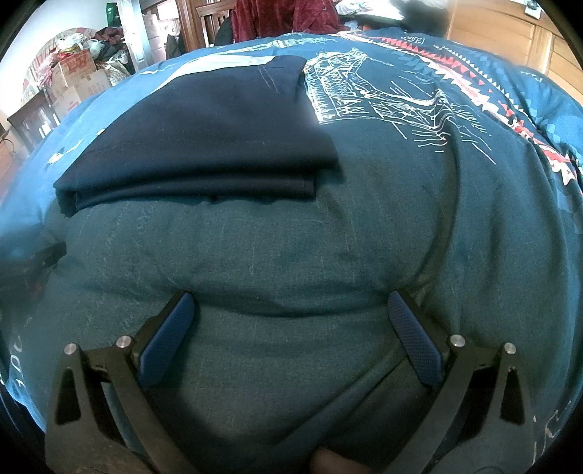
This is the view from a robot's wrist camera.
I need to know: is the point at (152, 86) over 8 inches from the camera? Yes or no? Yes
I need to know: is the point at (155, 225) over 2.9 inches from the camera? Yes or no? Yes
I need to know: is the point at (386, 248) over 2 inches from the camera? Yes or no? Yes
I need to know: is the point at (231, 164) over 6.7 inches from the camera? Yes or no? No
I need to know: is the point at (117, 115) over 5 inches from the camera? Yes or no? Yes
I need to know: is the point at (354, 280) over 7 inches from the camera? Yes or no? No
